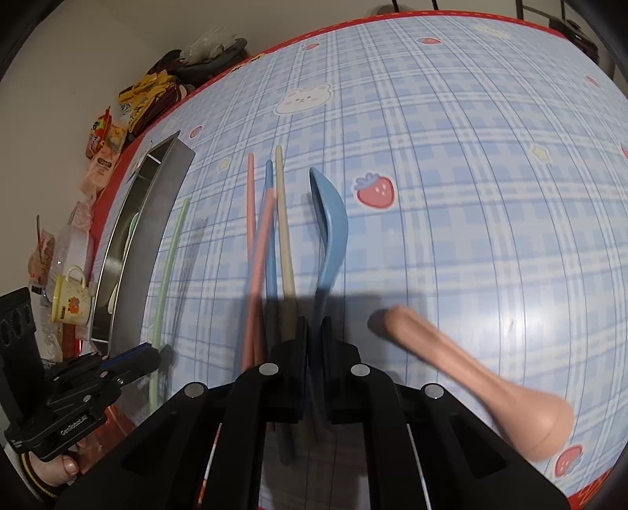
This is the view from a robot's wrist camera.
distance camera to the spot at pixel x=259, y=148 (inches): 8.2
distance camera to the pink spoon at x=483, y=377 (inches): 3.3
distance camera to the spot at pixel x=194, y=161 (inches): 10.3
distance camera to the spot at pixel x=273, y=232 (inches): 6.6
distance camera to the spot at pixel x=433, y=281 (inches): 4.5
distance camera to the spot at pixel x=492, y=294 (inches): 3.9
